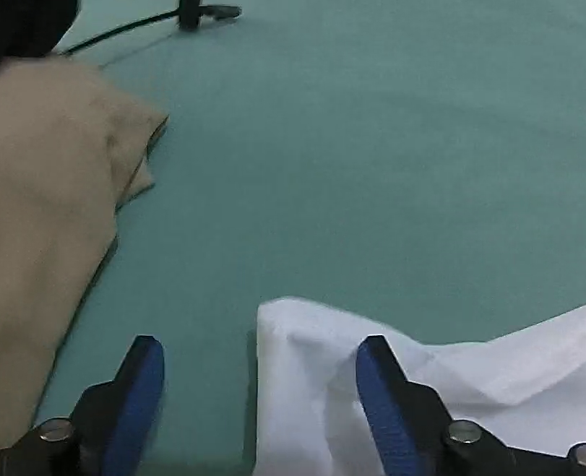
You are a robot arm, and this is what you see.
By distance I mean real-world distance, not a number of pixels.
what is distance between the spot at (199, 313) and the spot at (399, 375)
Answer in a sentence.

The segment joining the spot at (199, 313) and the spot at (399, 375) has a length of 82 mm.

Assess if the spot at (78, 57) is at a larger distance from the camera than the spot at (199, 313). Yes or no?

yes

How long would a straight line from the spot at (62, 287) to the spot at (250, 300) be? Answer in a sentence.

Measured in 3D, the distance from the spot at (62, 287) to the spot at (250, 300) is 69 mm.

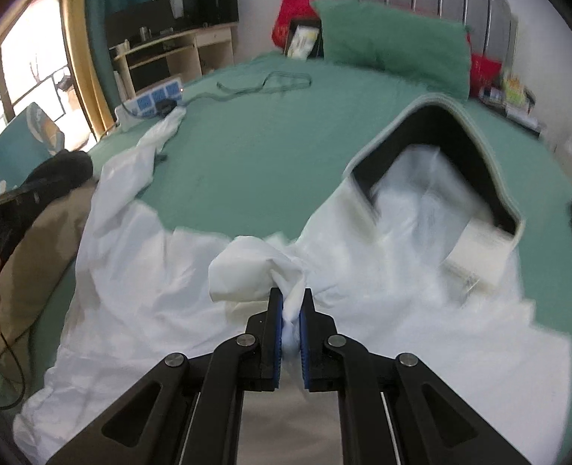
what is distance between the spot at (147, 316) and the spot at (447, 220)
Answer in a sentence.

The segment joining the spot at (147, 316) and the spot at (447, 220) has a length of 303 mm.

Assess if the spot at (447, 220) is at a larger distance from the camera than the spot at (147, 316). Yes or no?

yes

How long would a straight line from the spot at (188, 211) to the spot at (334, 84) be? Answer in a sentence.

Measured in 3D, the distance from the spot at (188, 211) to the spot at (334, 84) is 531 mm.

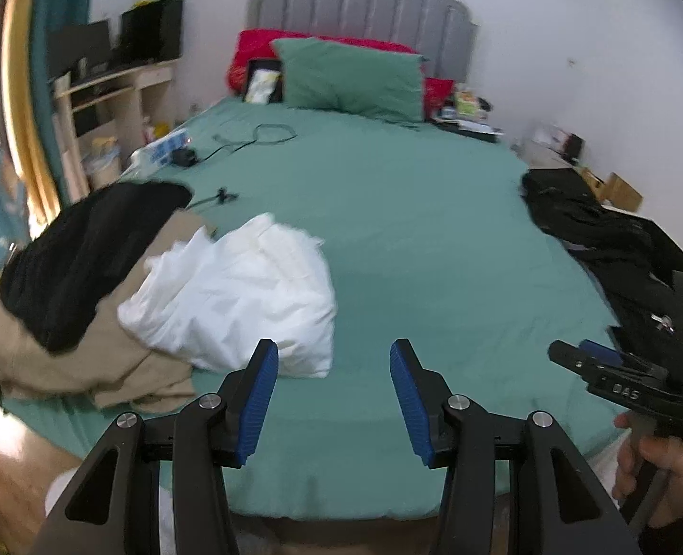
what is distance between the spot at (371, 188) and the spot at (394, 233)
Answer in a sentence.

The segment joining the spot at (371, 188) and the spot at (394, 233) has a length of 172 mm.

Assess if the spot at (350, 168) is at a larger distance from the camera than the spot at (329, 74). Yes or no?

no

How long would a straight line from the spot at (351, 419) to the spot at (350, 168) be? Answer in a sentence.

Measured in 3D, the distance from the spot at (351, 419) to the spot at (350, 168) is 596 mm.

